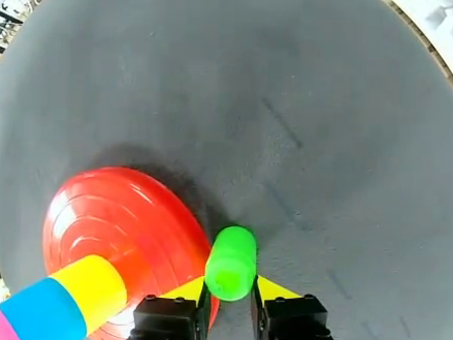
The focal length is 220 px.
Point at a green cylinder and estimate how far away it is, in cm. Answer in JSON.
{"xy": [230, 263], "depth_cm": 8.7}
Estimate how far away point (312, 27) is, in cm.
12.0
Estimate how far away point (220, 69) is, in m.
0.13
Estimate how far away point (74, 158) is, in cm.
15.1
